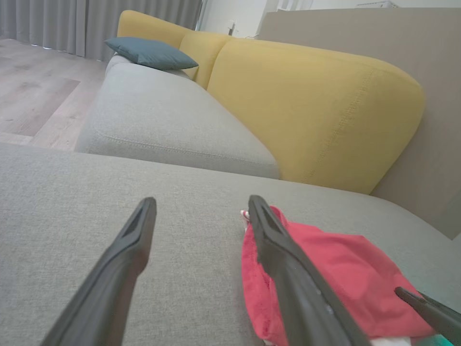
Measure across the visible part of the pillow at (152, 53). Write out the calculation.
True size ≈ 65.4 cm
Endpoints: (104, 41), (197, 65)
Apparent size = sqrt((197 - 104)^2 + (65 - 41)^2) = 96 px
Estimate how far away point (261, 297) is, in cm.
18.6
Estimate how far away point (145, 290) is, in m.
0.193
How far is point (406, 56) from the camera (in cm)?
73.7
